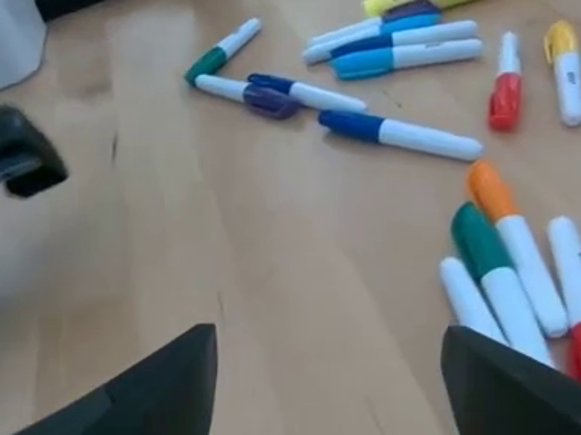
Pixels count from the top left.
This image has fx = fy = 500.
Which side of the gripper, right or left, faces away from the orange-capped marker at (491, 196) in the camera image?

left

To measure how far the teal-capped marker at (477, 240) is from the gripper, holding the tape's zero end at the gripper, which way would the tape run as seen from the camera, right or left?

right

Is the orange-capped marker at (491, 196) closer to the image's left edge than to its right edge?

no

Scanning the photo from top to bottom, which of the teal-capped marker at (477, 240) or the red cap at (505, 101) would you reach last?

the teal-capped marker

